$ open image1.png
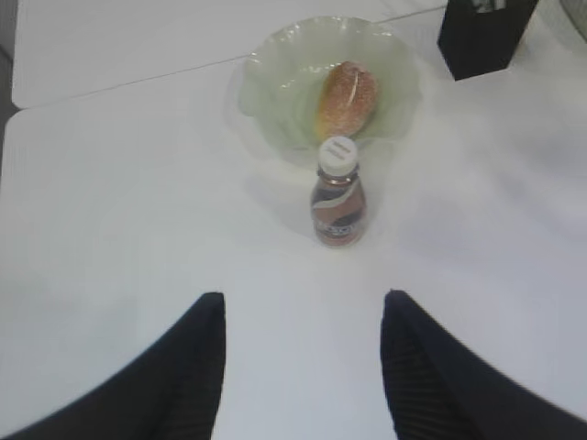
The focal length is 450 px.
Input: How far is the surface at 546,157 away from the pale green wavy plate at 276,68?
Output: It comes to 34.7 cm.
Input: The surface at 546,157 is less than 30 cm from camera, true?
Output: no
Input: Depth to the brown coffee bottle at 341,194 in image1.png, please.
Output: It's 40.5 cm away.
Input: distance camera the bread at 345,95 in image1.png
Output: About 52.4 cm from the camera.
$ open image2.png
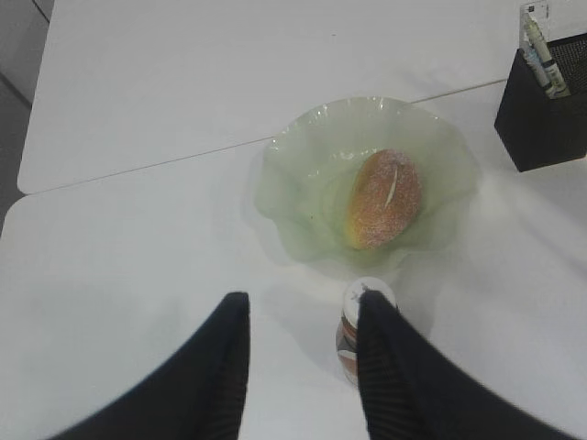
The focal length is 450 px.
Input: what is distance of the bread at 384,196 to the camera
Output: Maybe 42.8 cm.
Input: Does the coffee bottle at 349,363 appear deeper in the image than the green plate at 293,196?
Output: no
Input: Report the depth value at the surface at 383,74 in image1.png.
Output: Maybe 57.9 cm.
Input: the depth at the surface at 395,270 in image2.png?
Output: I'd estimate 45.3 cm.
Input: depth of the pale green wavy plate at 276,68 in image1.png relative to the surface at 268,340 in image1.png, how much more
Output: 12.2 cm more distance.
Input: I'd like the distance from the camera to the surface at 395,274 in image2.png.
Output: 45.1 cm from the camera.
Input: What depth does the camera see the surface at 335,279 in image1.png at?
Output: Close to 49.4 cm.
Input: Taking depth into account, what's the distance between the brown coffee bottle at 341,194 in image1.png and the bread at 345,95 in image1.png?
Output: About 16.8 cm apart.
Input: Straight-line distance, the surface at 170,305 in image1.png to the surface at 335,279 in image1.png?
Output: I get 18.4 cm.
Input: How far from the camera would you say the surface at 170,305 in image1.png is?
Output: Looks like 50.1 cm.
